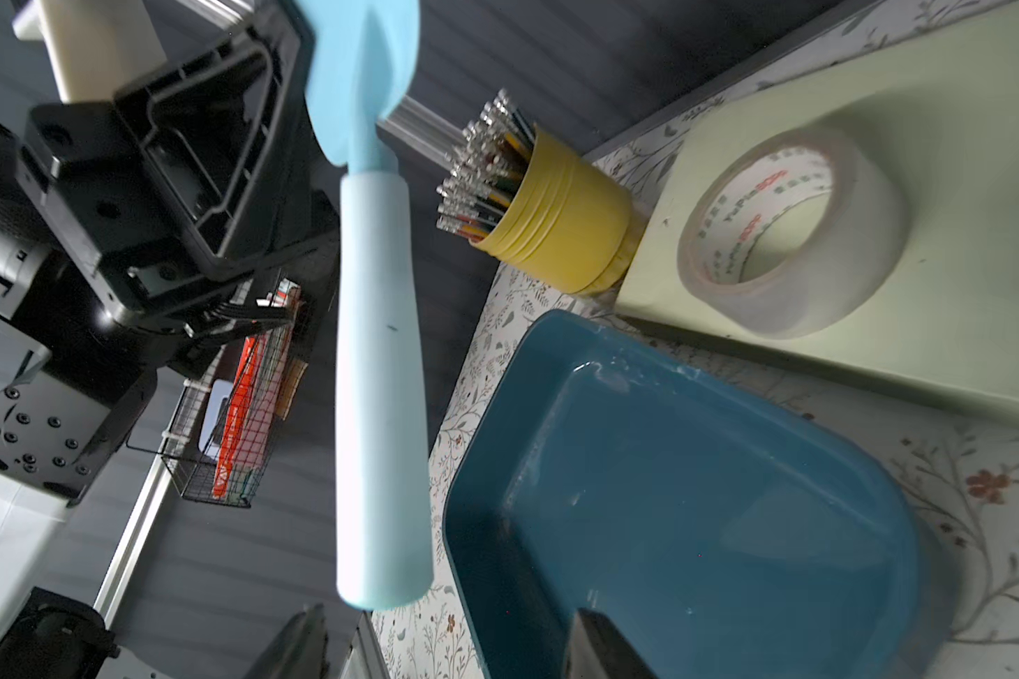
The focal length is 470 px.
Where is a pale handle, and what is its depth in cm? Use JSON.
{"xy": [377, 400], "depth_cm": 10.8}
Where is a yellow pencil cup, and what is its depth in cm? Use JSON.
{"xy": [568, 231], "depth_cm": 41.0}
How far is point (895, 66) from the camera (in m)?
0.259
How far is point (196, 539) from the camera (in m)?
0.692
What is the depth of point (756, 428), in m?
0.289
